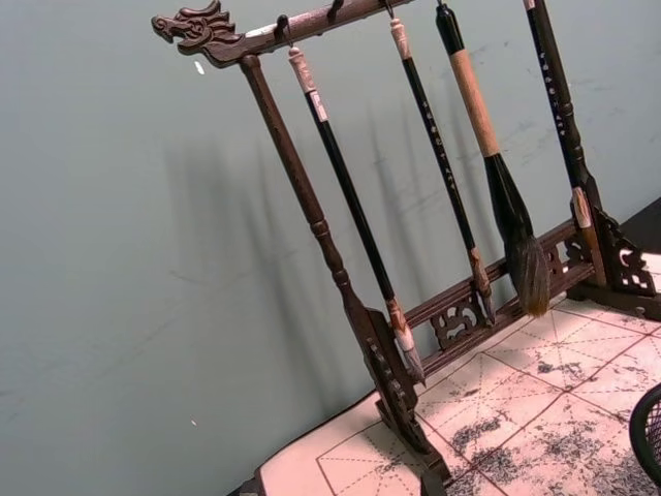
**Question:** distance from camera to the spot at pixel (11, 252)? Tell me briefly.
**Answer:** I'd say 327 mm.

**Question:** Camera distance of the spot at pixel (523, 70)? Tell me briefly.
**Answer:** About 447 mm from the camera.

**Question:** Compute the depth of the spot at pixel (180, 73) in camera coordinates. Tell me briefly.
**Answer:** The spot at pixel (180, 73) sits about 347 mm away.

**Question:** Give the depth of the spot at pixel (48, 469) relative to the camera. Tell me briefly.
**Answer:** Close to 361 mm.

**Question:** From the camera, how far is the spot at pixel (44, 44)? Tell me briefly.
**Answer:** The spot at pixel (44, 44) sits about 314 mm away.

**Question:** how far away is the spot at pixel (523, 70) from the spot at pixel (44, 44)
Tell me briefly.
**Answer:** Roughly 457 mm in a straight line.

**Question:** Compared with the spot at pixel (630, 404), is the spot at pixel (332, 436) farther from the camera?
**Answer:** yes

